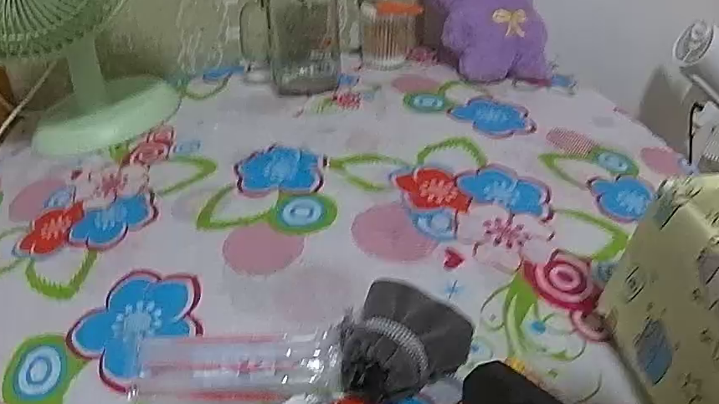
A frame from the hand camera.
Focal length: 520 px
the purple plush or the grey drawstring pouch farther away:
purple plush
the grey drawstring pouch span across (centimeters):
5
